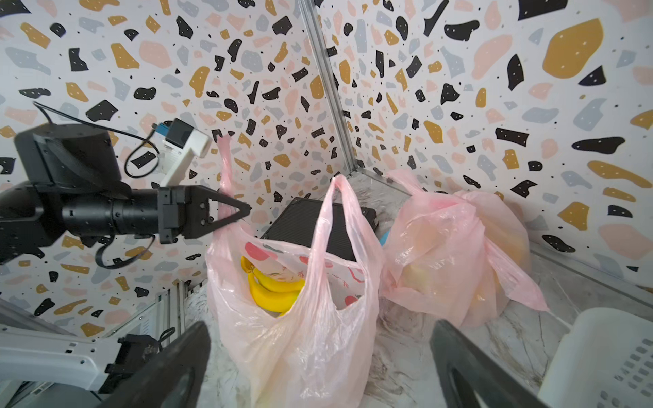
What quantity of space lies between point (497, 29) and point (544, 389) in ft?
1.50

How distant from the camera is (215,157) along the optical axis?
0.69 m

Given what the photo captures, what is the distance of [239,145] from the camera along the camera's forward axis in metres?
0.71

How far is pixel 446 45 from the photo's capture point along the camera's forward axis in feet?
1.41

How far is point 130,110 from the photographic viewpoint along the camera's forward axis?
56.0cm

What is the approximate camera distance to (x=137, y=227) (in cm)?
28.5

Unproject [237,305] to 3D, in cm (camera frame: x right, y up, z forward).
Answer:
(-10.9, -12.5, 29.7)

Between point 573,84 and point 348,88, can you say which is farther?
point 348,88

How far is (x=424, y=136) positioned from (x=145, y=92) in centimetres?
70.5

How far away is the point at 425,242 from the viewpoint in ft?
1.25

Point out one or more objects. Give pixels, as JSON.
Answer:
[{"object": "thin pink plastic bag", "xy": [300, 335]}, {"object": "black ribbed case", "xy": [307, 222]}]

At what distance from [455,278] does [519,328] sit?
0.16 meters

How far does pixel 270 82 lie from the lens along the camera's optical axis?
69.4 cm

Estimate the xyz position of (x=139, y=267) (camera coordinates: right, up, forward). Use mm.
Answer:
(-544, -181, 682)

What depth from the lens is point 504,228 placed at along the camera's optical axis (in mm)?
392

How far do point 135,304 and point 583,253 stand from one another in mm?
1122

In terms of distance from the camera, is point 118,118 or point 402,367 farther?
point 118,118

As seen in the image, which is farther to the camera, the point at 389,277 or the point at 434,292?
the point at 389,277
